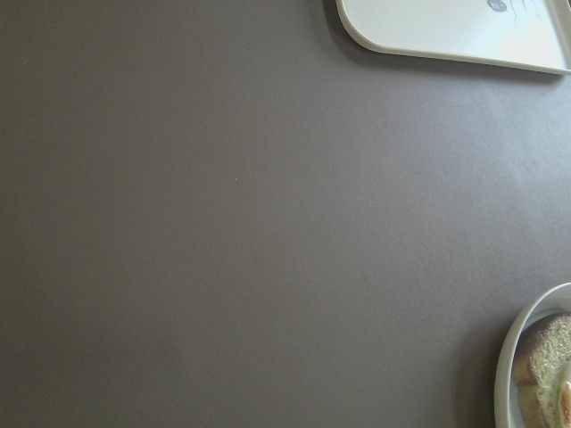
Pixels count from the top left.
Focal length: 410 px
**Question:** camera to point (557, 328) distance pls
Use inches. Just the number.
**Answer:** 12.1

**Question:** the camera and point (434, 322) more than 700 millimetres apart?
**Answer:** no

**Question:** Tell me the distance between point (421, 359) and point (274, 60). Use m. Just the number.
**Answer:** 0.237

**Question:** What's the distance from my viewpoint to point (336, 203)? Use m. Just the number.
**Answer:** 0.292

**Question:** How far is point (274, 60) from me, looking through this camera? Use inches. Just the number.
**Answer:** 12.0

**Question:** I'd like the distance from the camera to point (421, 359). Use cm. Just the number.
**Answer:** 28.5

